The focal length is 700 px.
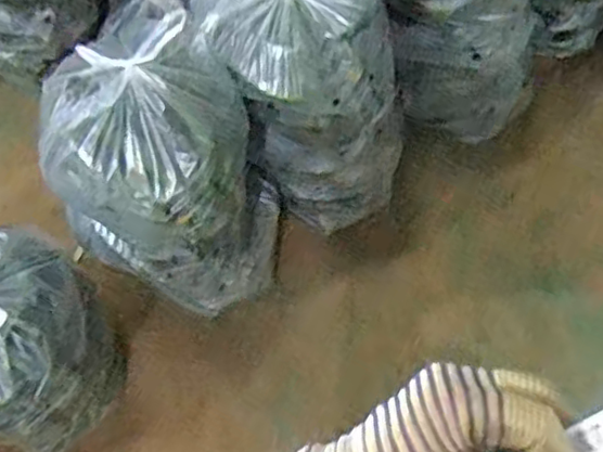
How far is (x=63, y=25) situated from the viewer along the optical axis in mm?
1615

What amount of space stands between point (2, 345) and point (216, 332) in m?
0.432

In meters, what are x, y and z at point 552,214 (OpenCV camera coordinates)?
(0.529, -0.026, 1.475)

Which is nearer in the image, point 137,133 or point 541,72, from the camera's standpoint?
point 137,133

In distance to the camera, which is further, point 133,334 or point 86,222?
point 133,334

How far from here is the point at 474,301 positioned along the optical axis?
1.408 m

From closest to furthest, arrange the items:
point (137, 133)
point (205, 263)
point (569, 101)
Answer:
1. point (137, 133)
2. point (205, 263)
3. point (569, 101)

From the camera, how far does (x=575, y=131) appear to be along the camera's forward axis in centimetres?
153.1

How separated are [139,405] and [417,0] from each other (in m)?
0.943

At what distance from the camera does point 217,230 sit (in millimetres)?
1193

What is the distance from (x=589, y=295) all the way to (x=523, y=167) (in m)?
0.304

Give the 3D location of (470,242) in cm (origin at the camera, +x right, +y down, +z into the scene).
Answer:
(35.1, 3.3, 146.1)

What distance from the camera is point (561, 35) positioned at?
5.002 feet

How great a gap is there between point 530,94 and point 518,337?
0.521m

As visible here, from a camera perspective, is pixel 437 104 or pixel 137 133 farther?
pixel 437 104

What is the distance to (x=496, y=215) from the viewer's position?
147.3cm

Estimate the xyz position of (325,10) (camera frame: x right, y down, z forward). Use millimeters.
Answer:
(40, -353, 1130)

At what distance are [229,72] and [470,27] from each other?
0.463m

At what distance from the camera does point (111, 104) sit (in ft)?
3.601

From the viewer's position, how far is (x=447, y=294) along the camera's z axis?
1416mm

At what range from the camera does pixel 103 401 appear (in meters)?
1.418

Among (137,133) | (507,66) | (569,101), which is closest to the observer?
(137,133)

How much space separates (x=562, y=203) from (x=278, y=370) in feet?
2.261
